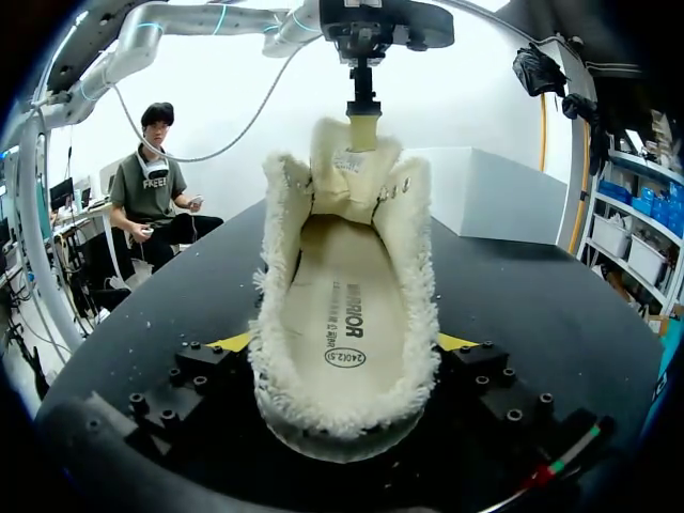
**Question:** Need depth of the spot at (473, 248) from the camera.
**Answer:** ~27.9 cm

**Question:** Is the spot at (466, 293) more distant from the camera than 30 cm?
**Answer:** no

**Question:** How far away does the spot at (444, 187) sit from the point where this was shot?
**Answer:** ~37.1 cm

**Question:** Checking: how far is the spot at (222, 139) from the spot at (224, 193)?
**Answer:** ~43.6 cm

**Question:** Judging from the image, how far is the spot at (466, 293) from the spot at (213, 165)?
**Answer:** ~184.8 cm

**Question:** Work out how far the spot at (444, 187) is from the spot at (336, 191).
**Answer:** ~27.4 cm

